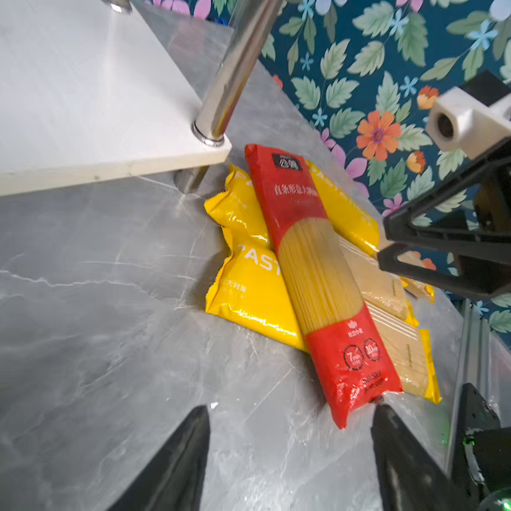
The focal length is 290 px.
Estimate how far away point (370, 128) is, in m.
0.576
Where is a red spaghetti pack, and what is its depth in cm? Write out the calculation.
Pixel: (322, 282)
Edges: (272, 148), (368, 402)
Size in the image = sqrt((368 - 272)**2 + (402 - 148)**2) = 272 px
Actual size ~ 27.3 cm
Distance = focal length * actual size / size in the image = 290 * 27.3 / 272 = 29.1 cm
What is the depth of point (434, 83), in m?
0.492
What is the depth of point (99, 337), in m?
0.193
